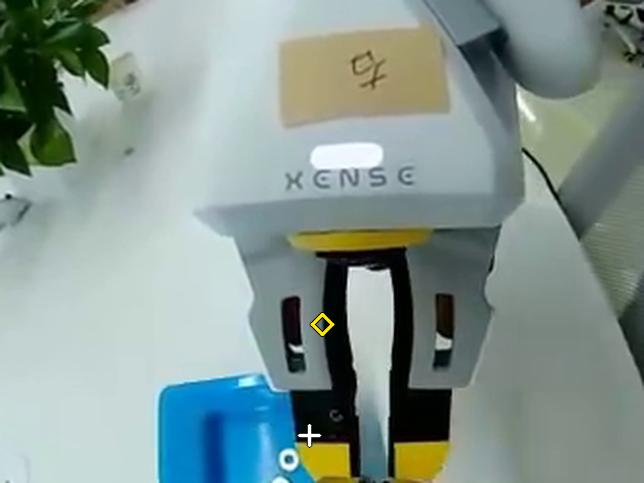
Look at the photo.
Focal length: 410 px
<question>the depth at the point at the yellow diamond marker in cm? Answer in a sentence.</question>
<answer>That's 13.5 cm.</answer>
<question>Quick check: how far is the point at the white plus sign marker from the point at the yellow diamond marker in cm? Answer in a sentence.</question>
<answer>They're about 4.4 cm apart.</answer>
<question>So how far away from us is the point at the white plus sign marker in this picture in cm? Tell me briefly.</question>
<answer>Roughly 13.9 cm.</answer>
